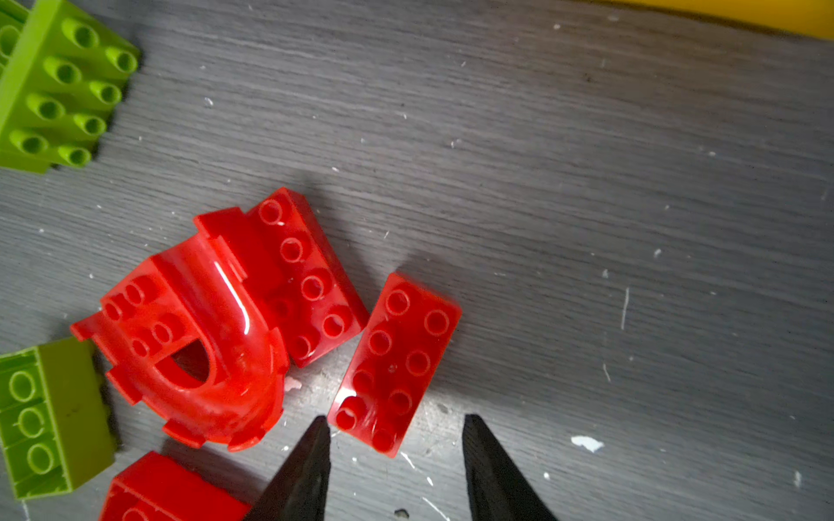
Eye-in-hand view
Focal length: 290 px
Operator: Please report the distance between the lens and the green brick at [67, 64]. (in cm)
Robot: 12 centimetres
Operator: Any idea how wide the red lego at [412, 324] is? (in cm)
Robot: 3 centimetres
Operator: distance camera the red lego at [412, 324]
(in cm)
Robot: 11 centimetres
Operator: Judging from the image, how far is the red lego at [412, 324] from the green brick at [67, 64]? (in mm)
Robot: 172 millimetres
